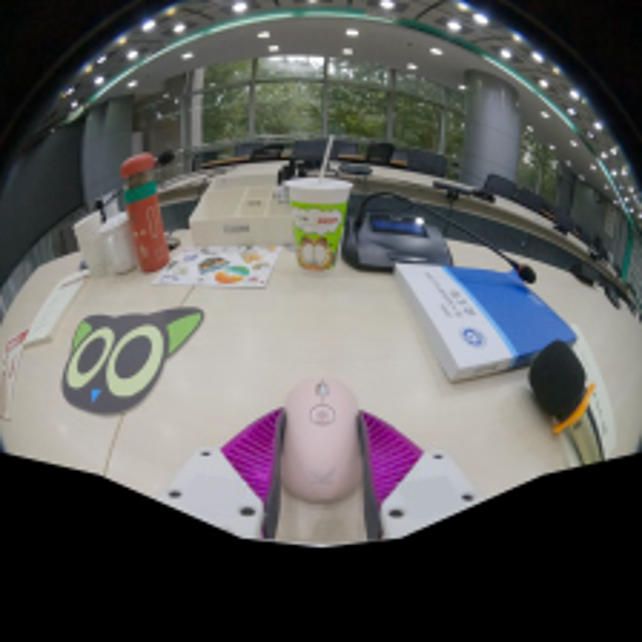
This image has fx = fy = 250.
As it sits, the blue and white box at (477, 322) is 29 millimeters tall.
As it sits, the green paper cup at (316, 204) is 133 millimeters tall.
